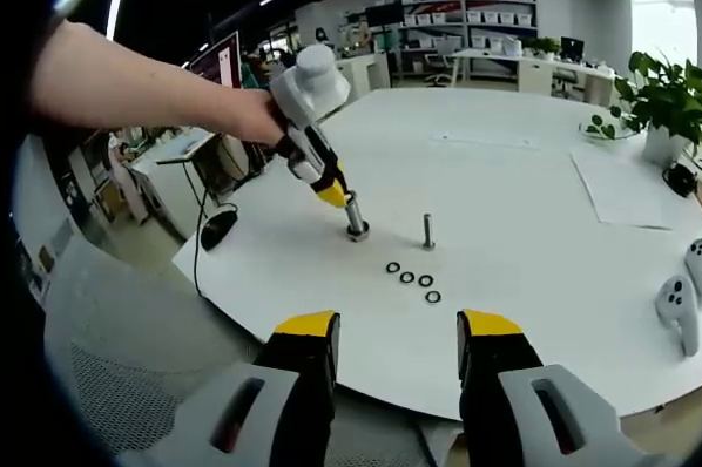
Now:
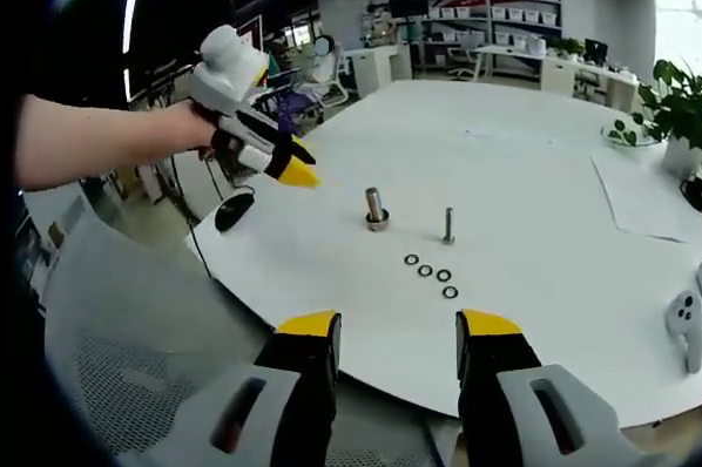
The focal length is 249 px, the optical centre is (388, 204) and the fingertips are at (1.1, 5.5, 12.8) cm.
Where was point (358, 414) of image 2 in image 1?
[351, 420]
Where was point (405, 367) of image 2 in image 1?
[394, 373]
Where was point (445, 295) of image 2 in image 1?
[428, 299]
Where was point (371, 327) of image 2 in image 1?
[361, 335]
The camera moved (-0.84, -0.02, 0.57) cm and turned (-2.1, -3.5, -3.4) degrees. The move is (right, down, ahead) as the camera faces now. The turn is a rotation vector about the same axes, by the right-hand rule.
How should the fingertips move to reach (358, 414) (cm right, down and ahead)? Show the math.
Same point in image 1: (351, 420)
Lens distortion: too large to triangulate
Depth by eye ≈ 18.2 cm
Right of the camera ≈ -3.0 cm
Down from the camera ≈ 21.2 cm
Offset = (right, down, depth) − fingertips = (-3.0, 21.2, 18.2) − (1.1, 5.5, 12.8) = (-4.1, 15.7, 5.4) cm
Would the fingertips close on that exact spot? no
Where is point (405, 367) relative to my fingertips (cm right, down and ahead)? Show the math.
Same point in image 1: (394, 373)
Lens distortion: too large to triangulate
Depth by eye ≈ 21.7 cm
Right of the camera ≈ 1.8 cm
Down from the camera ≈ 17.0 cm
Offset = (right, down, depth) − fingertips = (1.8, 17.0, 21.7) − (1.1, 5.5, 12.8) = (0.7, 11.5, 8.9) cm
Would the fingertips close on that exact spot? no
